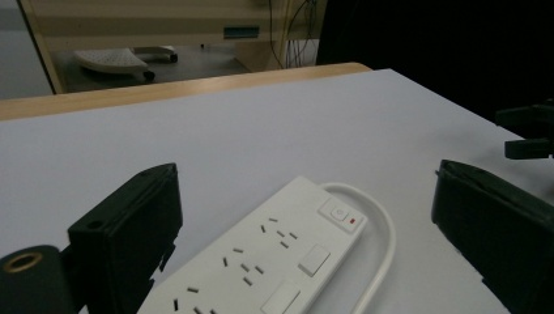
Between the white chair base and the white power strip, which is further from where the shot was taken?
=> the white chair base
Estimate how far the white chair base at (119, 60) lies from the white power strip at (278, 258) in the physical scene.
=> about 1.791 m
